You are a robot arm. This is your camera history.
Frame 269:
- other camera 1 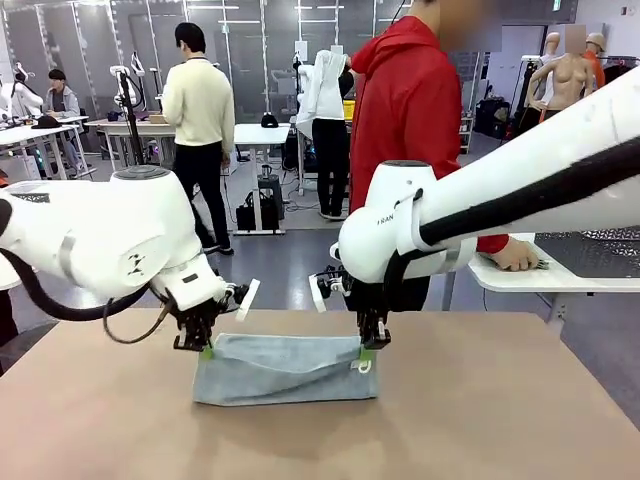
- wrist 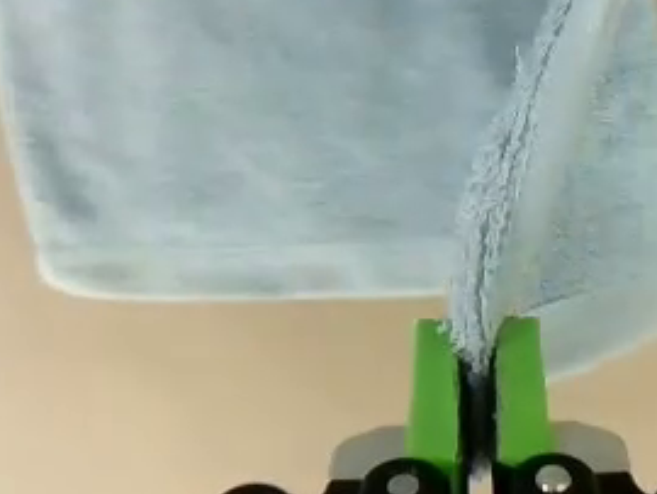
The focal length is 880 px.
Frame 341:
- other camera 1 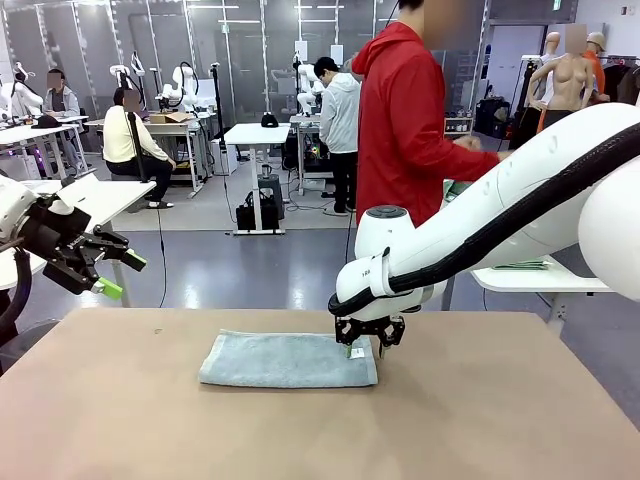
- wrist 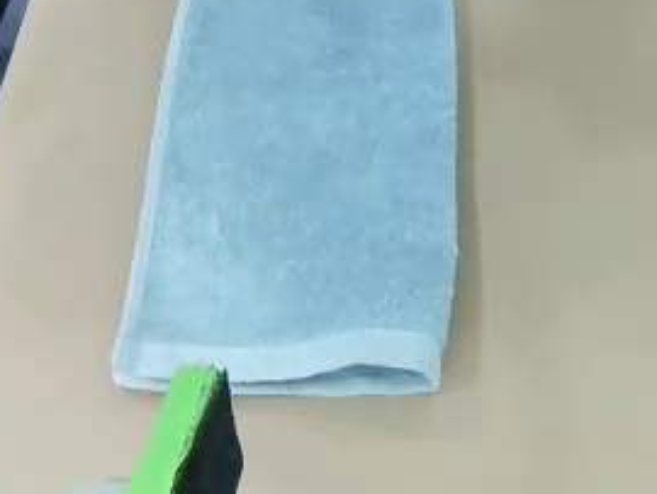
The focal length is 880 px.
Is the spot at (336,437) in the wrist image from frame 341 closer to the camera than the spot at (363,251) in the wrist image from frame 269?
No

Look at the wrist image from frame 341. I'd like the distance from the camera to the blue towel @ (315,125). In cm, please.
47.4 centimeters

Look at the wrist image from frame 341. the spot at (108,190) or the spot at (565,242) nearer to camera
The spot at (565,242)

